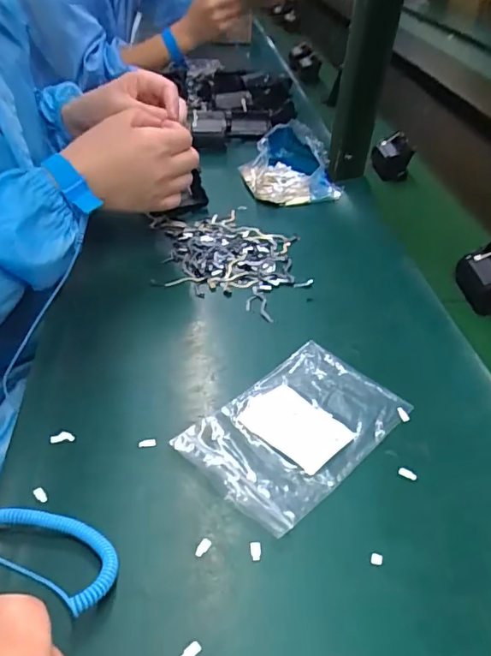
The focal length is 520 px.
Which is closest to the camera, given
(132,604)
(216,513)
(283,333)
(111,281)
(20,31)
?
(132,604)

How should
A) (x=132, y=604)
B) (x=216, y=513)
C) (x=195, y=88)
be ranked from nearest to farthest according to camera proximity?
(x=132, y=604), (x=216, y=513), (x=195, y=88)

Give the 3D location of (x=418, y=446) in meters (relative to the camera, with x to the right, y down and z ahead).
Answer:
(0.122, 0.084, 0.369)

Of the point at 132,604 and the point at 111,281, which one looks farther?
the point at 111,281

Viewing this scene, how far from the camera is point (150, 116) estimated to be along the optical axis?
50.4 centimetres

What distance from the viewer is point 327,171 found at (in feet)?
2.160

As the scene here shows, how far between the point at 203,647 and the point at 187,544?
55 millimetres

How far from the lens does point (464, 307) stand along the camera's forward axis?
0.521 meters

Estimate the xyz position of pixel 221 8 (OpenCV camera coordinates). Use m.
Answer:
(-0.044, -0.575, 0.943)

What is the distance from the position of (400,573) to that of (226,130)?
2.216ft

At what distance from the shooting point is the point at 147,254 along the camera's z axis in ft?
1.816

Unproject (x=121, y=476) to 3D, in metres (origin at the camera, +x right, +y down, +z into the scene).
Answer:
(-0.082, 0.097, 0.342)

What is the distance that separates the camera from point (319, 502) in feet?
1.082

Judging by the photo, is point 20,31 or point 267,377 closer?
point 267,377

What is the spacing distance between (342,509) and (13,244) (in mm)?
319

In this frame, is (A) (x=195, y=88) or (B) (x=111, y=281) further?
(A) (x=195, y=88)

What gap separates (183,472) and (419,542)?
0.152 meters

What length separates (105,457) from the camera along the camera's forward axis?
351 mm

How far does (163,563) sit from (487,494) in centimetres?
21.1

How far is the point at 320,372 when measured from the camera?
41.7 cm

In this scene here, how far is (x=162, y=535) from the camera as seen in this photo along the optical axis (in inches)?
12.20

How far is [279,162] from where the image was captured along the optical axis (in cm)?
70.1

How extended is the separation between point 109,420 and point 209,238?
256mm
